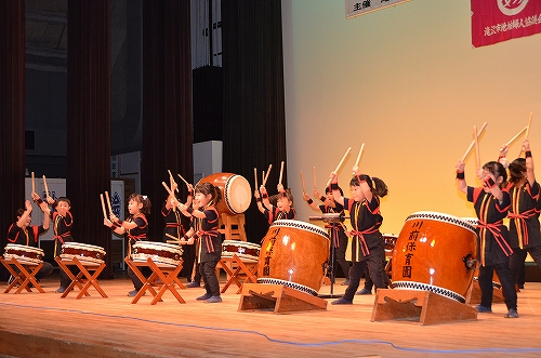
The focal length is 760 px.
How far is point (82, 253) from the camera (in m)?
6.43
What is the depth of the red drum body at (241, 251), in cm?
646.9
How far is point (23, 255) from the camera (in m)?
6.88
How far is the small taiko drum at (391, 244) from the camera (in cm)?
652.7
